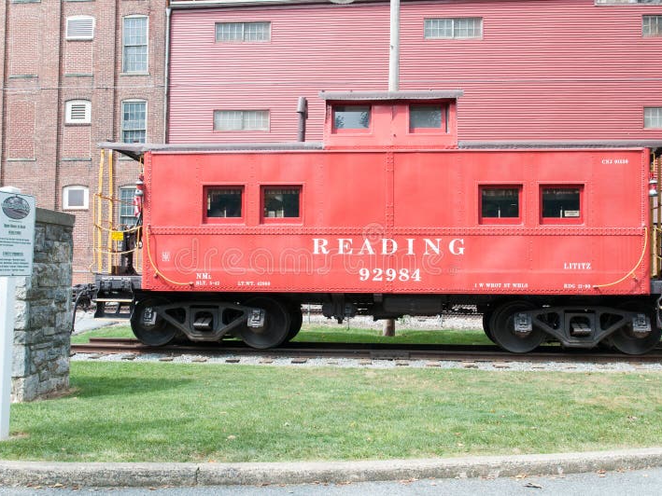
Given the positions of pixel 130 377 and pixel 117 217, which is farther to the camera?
pixel 117 217

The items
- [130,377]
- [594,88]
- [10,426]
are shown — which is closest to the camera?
[10,426]

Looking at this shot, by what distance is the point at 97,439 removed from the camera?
506 cm

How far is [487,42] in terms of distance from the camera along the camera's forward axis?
2181 centimetres

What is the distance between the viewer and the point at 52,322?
7147mm

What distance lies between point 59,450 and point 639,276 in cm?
885

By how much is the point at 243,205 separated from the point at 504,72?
14.3m

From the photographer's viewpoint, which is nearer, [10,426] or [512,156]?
[10,426]

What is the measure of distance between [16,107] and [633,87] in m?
22.6

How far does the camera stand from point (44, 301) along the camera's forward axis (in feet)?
22.9

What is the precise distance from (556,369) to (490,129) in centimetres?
1367

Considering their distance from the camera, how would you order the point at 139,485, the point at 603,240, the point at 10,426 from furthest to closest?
the point at 603,240
the point at 10,426
the point at 139,485

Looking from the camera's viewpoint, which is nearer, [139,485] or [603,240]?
[139,485]

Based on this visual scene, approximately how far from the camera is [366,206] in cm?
1041

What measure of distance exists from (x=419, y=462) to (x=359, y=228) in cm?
609

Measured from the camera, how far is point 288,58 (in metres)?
22.3

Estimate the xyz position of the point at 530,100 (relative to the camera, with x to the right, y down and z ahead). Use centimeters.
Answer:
(675, -500, 2155)

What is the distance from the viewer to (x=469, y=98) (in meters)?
21.7

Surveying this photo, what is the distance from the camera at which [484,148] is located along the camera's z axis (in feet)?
34.1

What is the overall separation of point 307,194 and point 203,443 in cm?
603

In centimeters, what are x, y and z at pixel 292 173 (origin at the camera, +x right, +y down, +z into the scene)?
(-64, -124, 1052)

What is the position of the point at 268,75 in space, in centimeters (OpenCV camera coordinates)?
(-222, -614, 2236)

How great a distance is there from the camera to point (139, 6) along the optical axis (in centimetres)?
2395
